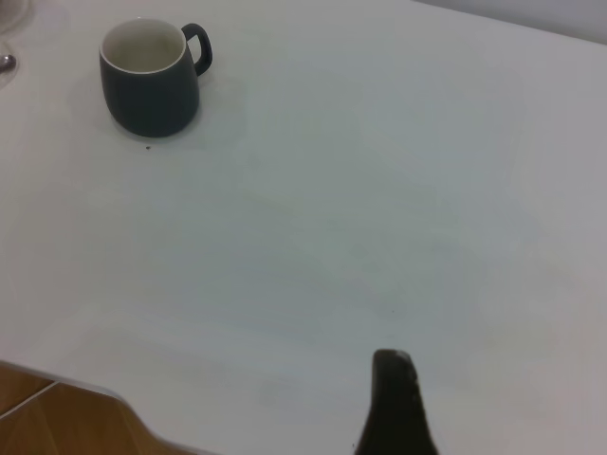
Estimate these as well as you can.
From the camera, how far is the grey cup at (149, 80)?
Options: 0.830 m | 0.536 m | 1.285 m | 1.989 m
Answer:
0.536 m
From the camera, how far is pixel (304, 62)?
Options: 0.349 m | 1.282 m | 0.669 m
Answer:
0.669 m
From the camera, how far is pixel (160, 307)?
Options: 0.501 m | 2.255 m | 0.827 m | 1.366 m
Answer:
0.501 m
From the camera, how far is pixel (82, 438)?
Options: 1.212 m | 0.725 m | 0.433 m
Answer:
1.212 m
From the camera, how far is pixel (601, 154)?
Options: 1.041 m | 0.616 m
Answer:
0.616 m
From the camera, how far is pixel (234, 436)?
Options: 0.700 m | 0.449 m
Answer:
0.449 m
